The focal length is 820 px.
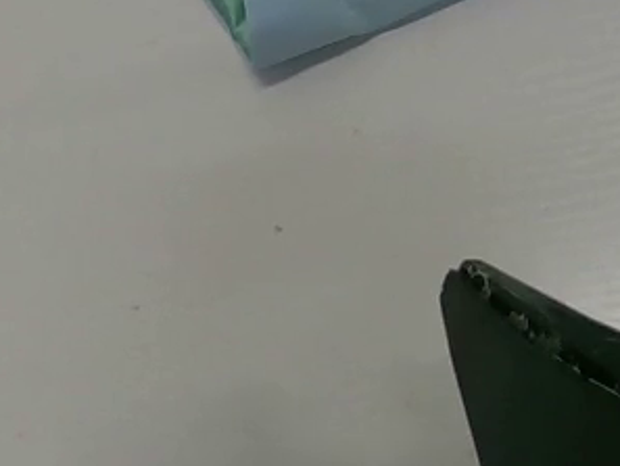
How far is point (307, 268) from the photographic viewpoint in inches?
9.97

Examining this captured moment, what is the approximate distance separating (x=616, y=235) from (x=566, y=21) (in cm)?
6.3

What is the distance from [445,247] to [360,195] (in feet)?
0.10

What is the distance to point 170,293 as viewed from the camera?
0.880 ft

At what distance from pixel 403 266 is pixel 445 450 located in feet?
0.17

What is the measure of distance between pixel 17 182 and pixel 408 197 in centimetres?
15.0

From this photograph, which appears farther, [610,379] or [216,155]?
[216,155]

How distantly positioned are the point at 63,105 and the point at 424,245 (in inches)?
5.88

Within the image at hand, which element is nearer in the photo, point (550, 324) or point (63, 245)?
point (550, 324)

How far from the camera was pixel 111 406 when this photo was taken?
0.27 metres

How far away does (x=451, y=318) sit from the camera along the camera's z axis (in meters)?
0.15

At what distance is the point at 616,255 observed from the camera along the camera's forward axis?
0.738ft

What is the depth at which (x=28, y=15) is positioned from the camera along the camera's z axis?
1.050 ft

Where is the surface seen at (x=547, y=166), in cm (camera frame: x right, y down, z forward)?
(6.5, -1.9, 23.6)

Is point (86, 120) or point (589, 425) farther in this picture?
point (86, 120)

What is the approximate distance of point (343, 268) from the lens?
249 millimetres

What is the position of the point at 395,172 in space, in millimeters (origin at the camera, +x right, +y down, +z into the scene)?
(25, -18, 250)

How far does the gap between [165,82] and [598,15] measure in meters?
0.14

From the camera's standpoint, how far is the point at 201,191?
27.3cm

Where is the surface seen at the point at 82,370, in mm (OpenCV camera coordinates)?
(-77, 46, 274)

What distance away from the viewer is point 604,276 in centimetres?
22.5
